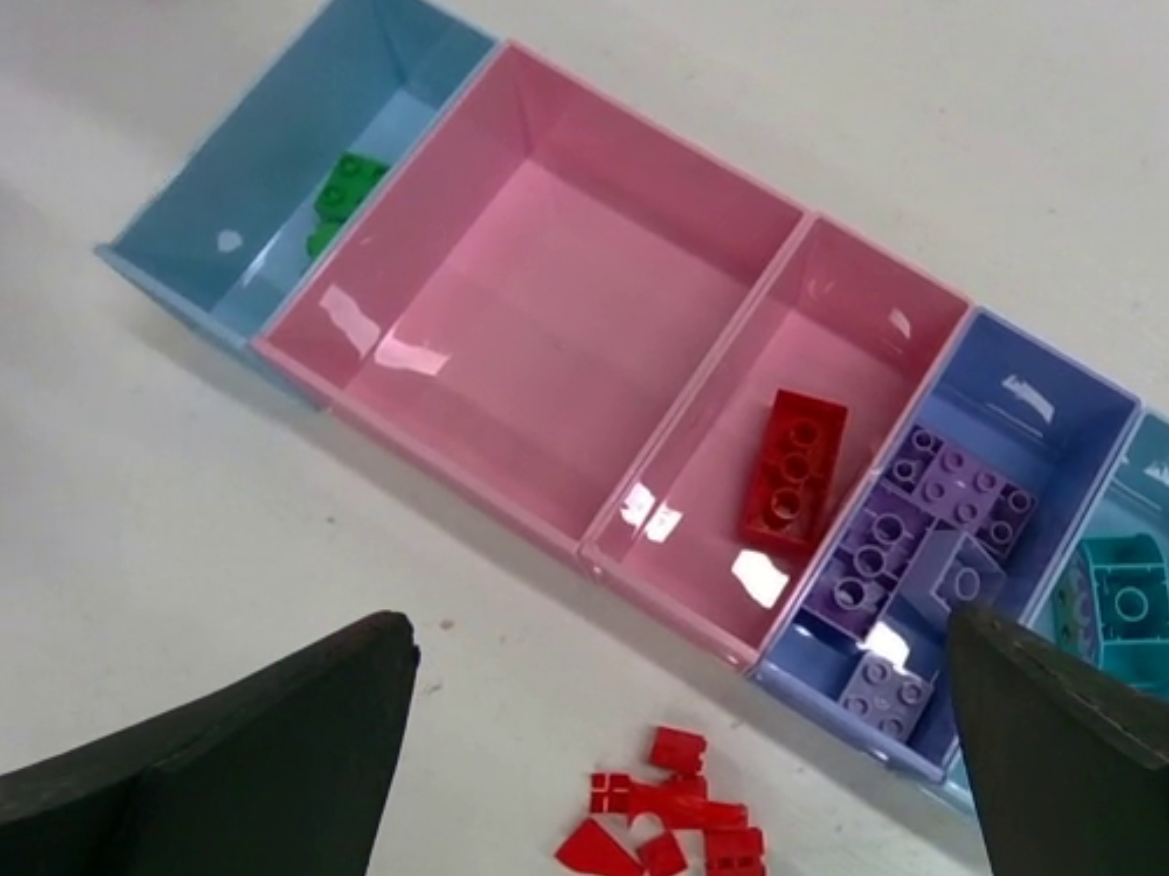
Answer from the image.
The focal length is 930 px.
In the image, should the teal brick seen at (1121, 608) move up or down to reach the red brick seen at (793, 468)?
up
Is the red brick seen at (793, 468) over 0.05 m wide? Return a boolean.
false
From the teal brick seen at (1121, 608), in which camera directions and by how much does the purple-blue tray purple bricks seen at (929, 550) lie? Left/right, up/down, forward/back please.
left: 0.077 m, up: 0.024 m and forward: 0.003 m
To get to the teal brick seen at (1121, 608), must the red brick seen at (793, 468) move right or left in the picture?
right
